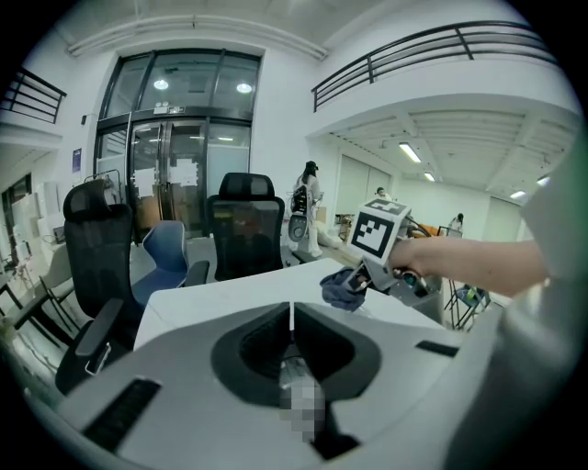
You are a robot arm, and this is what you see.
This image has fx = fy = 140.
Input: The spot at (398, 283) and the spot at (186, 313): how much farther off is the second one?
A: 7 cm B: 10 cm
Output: B
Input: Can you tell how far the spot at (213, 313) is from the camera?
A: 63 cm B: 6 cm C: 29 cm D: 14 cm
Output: C
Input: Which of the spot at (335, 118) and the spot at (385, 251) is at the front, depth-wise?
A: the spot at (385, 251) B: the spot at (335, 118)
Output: A
